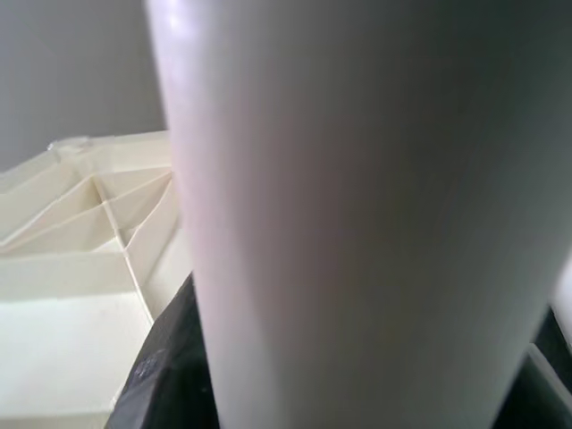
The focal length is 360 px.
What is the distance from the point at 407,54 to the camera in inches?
1.57

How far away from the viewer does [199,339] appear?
62mm

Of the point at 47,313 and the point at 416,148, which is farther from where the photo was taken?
the point at 47,313

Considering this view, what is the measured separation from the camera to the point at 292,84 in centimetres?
4.3

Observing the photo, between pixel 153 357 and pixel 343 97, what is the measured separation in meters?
0.051

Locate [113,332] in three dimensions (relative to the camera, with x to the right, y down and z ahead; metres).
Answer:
(-0.091, 0.064, 0.189)

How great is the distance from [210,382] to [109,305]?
0.172m

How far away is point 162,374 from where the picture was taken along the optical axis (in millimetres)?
57

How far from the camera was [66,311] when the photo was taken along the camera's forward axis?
8.08 inches

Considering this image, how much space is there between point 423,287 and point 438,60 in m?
0.030

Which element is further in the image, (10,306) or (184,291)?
(10,306)

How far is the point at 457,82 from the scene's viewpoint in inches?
1.61

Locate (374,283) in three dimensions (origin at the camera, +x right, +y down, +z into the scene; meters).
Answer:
(0.013, 0.010, 0.051)

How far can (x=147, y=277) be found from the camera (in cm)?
22.9

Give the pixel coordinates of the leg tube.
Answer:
(357, 214)

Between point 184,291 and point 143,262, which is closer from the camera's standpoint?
point 184,291

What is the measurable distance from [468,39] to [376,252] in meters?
0.027

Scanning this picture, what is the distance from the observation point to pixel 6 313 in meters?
0.208
